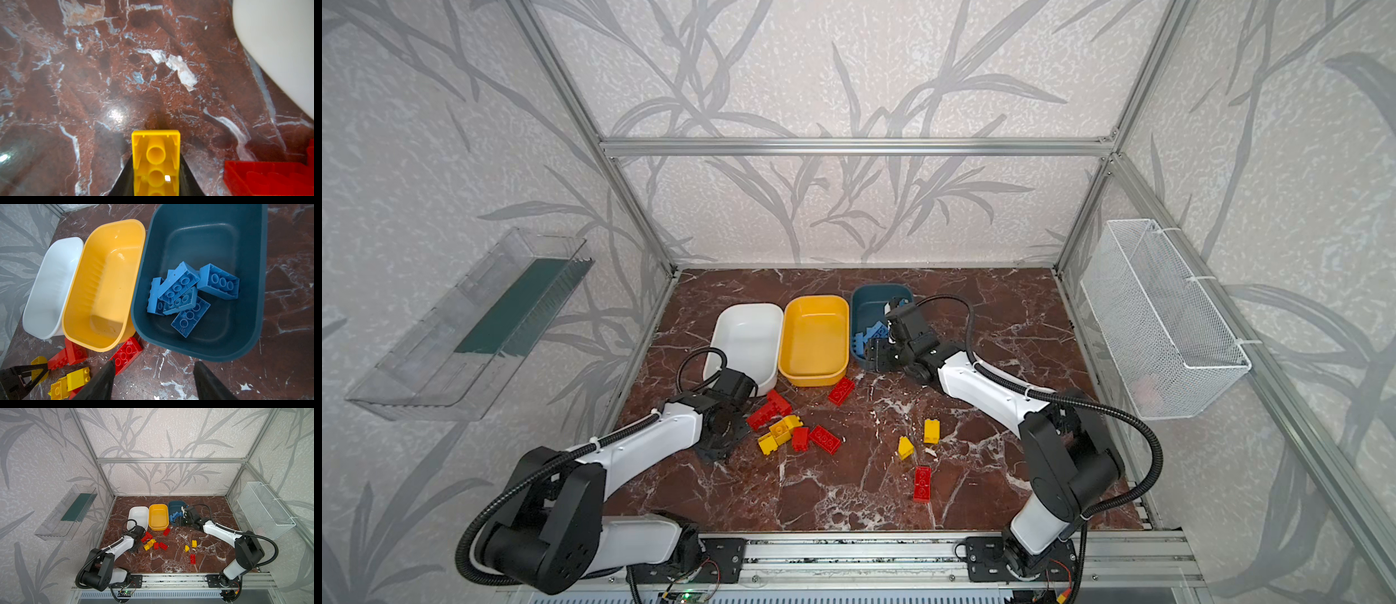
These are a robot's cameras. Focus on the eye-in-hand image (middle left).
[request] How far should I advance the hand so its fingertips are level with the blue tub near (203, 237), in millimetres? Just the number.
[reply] 194
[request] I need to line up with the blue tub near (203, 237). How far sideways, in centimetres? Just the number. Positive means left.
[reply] -10.7
